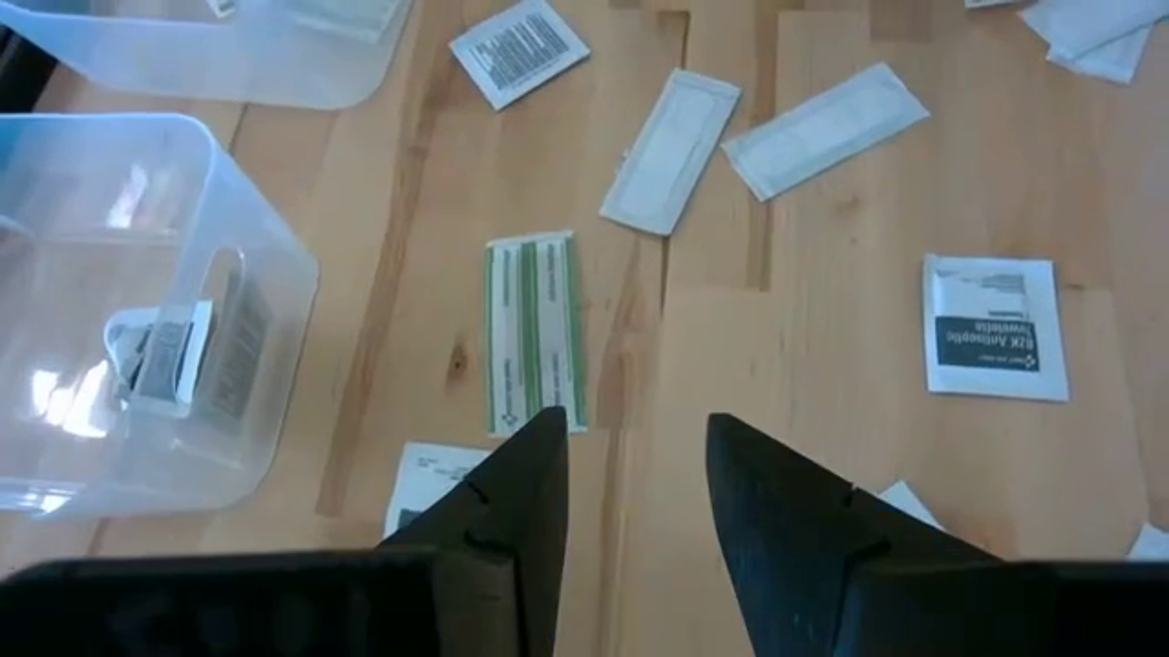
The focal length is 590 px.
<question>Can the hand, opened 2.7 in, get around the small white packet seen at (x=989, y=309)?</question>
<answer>yes</answer>
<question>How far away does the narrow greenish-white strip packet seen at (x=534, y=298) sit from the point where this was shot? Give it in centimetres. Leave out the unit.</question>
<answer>25.6</answer>
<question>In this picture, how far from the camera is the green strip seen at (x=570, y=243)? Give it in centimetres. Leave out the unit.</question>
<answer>26.3</answer>
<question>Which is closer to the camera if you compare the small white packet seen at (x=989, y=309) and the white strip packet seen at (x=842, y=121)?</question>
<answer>small white packet</answer>
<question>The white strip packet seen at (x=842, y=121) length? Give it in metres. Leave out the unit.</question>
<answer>0.089</answer>
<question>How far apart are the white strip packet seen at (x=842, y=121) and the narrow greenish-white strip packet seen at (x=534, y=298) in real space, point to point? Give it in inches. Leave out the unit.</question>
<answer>6.4</answer>
